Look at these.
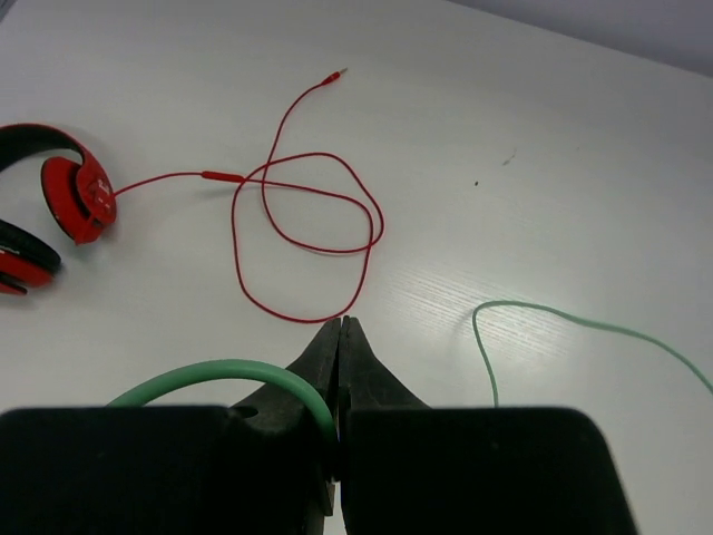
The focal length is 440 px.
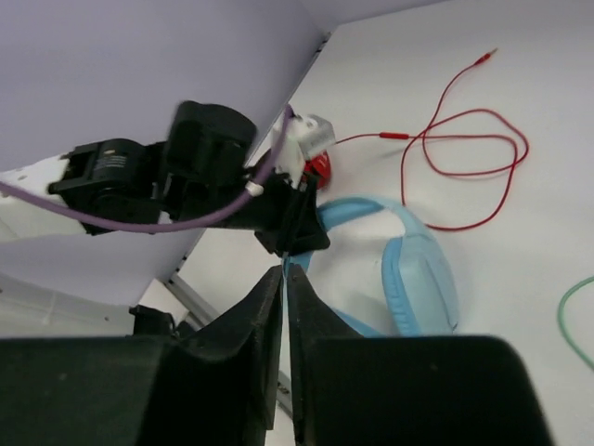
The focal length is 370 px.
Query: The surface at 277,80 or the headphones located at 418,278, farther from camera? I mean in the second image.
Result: The surface at 277,80
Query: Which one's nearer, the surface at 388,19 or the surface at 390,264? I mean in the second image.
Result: The surface at 390,264
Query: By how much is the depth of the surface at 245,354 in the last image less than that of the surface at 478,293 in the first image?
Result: 38.9 centimeters
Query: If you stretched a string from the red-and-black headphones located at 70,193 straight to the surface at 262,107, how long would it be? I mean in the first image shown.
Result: ~22.2 centimeters
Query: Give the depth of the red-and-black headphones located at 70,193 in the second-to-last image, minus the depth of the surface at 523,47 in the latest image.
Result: -10.5 centimeters
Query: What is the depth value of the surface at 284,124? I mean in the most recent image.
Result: ~36.5 centimeters
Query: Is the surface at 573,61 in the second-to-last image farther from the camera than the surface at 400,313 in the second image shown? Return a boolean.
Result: True
